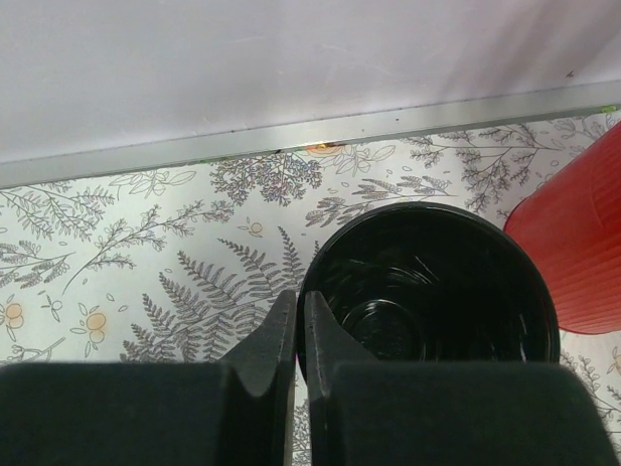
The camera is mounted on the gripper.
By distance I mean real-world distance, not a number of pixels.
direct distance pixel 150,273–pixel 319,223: 12.3 cm
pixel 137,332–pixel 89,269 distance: 5.8 cm
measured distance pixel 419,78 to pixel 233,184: 15.8 cm
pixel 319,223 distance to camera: 30.9 cm
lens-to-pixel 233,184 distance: 31.9 cm
